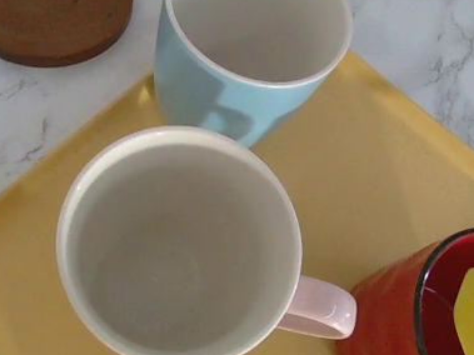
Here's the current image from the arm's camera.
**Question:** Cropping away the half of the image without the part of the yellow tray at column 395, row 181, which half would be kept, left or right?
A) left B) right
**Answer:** B

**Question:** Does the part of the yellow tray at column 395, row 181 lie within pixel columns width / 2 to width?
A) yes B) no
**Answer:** A

